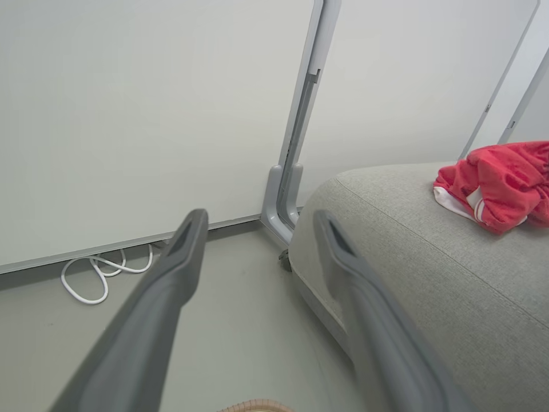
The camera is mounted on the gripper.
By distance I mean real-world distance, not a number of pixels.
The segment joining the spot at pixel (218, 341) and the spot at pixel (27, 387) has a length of 0.316 metres.
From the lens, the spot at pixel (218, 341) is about 0.561 metres away.
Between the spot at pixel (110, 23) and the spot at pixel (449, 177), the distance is 0.603 metres.
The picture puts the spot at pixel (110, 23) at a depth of 0.420 metres.
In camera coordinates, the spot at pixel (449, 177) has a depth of 0.455 metres.
